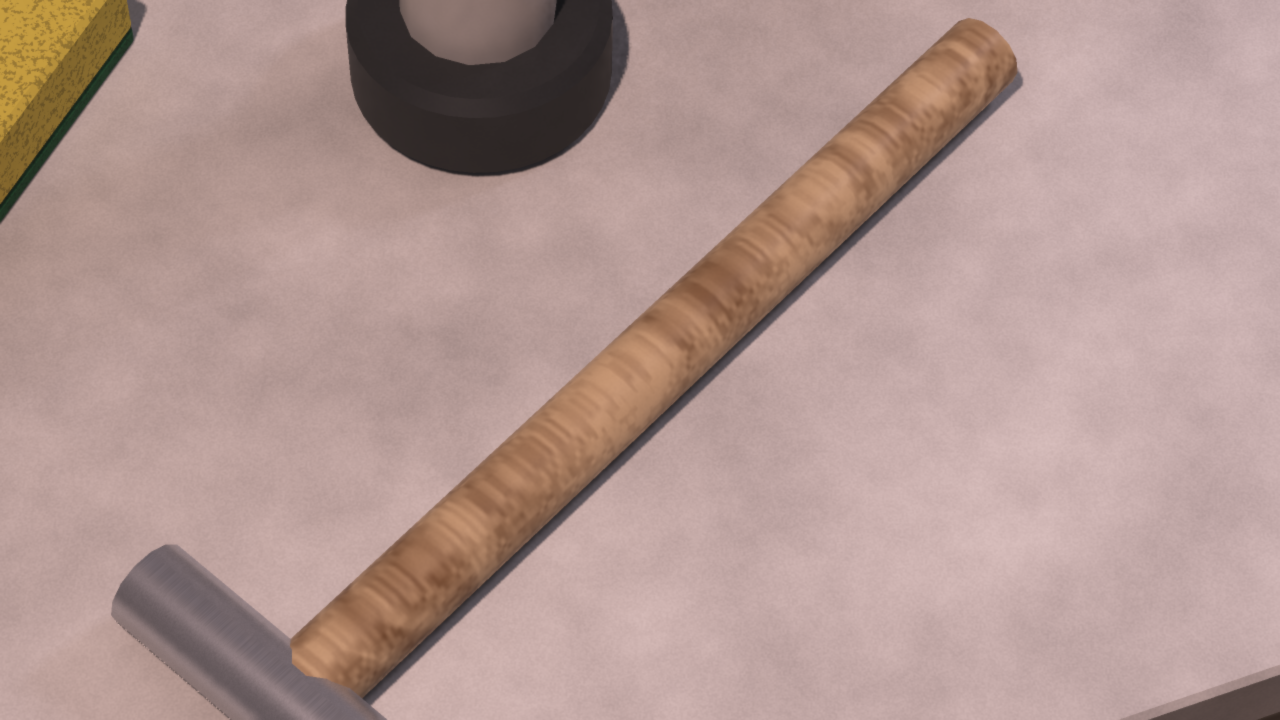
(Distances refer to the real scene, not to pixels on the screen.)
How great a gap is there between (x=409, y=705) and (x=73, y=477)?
12.2cm

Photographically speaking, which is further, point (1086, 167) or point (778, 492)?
point (1086, 167)

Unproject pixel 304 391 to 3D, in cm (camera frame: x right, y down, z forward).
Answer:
(-9.8, 0.9, 92.9)

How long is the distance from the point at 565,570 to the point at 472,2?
168mm

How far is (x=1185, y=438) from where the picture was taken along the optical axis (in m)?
0.926

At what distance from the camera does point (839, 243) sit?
0.948 meters

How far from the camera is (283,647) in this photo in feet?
2.807

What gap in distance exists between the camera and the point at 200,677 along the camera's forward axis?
85.6cm

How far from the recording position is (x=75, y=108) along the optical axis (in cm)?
97.8

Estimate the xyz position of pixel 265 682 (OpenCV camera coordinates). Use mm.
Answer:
(-99, 86, 848)

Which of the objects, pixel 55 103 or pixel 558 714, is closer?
pixel 558 714

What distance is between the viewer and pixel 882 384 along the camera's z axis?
3.064 ft

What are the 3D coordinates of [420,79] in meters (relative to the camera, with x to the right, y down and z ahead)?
(-0.065, -0.083, 0.949)

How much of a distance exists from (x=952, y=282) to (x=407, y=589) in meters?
0.199

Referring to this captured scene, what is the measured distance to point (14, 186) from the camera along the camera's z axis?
0.961 meters

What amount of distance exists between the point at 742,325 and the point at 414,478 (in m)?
0.104

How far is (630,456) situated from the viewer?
3.015 ft

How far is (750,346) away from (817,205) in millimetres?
46

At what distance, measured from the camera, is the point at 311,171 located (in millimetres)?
973

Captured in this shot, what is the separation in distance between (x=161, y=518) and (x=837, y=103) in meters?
0.248

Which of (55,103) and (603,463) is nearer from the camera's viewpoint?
(603,463)
